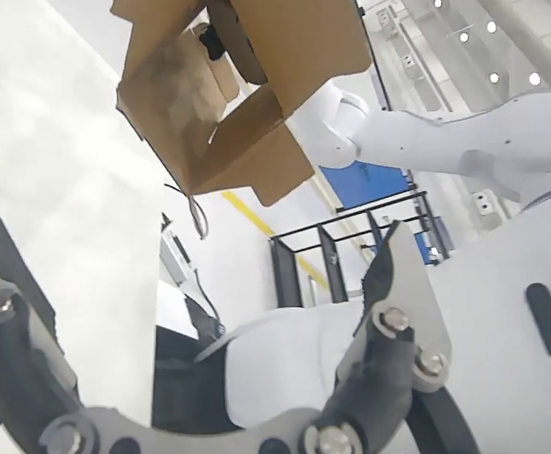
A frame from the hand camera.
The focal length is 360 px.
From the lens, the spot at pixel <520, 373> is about 37cm away.
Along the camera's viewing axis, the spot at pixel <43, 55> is 43cm out.
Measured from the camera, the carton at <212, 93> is 30cm away.
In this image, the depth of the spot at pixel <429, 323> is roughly 9cm.
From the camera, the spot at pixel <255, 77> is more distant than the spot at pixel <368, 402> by 16cm.
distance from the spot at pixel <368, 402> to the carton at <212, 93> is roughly 28cm
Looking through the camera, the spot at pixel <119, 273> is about 47cm away.
